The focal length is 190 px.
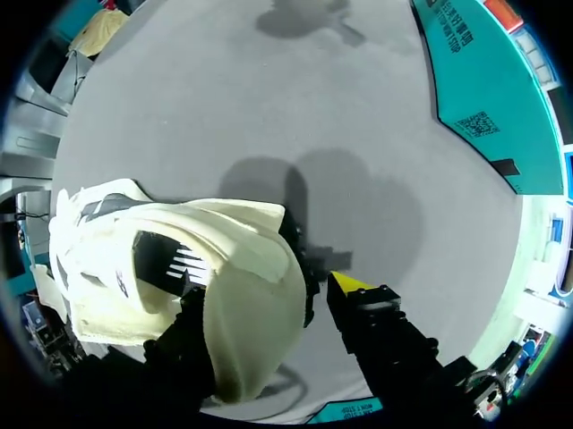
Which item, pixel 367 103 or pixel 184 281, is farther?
pixel 367 103

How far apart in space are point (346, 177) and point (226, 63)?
164 millimetres

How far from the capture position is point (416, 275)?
15.3 cm

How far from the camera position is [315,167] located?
0.148m

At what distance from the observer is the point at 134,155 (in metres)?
0.143

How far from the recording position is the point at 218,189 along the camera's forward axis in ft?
0.483

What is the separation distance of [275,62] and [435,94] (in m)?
0.191

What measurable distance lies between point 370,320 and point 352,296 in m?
0.015

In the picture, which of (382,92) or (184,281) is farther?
(382,92)

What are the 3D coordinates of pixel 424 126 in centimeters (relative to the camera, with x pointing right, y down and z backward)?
(14.1, -8.3, -14.9)

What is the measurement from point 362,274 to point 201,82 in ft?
0.778

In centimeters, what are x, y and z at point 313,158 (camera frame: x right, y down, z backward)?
(1.9, -3.8, -14.8)

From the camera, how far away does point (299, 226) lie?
15.0 cm

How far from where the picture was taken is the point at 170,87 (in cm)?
14.2

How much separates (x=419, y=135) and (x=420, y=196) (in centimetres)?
6.2

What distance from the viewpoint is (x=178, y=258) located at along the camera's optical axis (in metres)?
0.111

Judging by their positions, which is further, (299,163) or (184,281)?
(299,163)

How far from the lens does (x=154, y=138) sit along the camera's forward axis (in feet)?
0.471

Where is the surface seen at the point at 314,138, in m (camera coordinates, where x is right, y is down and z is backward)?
(0.020, -0.055, -0.148)

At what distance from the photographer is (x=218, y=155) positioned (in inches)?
5.76

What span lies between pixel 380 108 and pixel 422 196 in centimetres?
9.3
